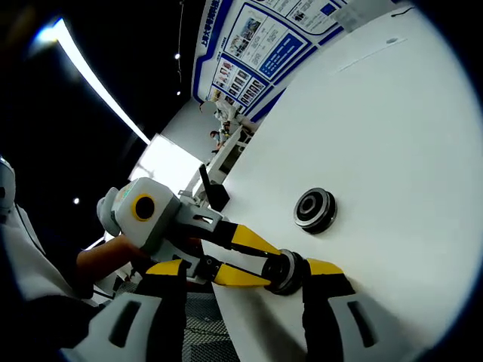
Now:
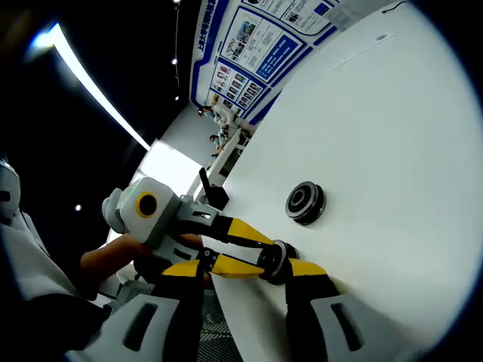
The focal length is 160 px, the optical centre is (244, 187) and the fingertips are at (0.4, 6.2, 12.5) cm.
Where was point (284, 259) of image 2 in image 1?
[294, 269]
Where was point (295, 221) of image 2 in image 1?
[304, 230]
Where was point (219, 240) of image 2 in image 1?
[221, 246]
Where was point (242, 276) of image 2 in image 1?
[246, 287]
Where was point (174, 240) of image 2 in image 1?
[173, 245]
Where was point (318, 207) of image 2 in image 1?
[329, 216]
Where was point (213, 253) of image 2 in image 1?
[216, 262]
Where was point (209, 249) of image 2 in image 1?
[211, 257]
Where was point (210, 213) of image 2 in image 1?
[213, 218]
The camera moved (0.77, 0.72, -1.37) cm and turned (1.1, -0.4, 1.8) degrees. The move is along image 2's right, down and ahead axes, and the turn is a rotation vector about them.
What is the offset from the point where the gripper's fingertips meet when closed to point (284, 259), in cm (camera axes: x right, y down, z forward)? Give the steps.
Match in image 1: (294, 269)
Lens distortion: too large to triangulate
Estimated depth ≈ 12.3 cm
Right of the camera ≈ 3.4 cm
Down from the camera ≈ 6.1 cm
Offset = (right, down, depth) - fingertips = (3.4, 6.1, 12.3) - (0.4, 6.2, 12.5) = (3.0, -0.1, -0.2) cm
Is that point where the fingertips would close? maybe
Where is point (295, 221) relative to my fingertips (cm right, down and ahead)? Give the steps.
Match in image 1: (304, 230)
Lens distortion: too large to triangulate
Estimated depth ≈ 15.4 cm
Right of the camera ≈ 5.1 cm
Down from the camera ≈ 3.5 cm
Offset = (right, down, depth) - fingertips = (5.1, 3.5, 15.4) - (0.4, 6.2, 12.5) = (4.7, -2.7, 2.9) cm
Is that point where the fingertips would close? no
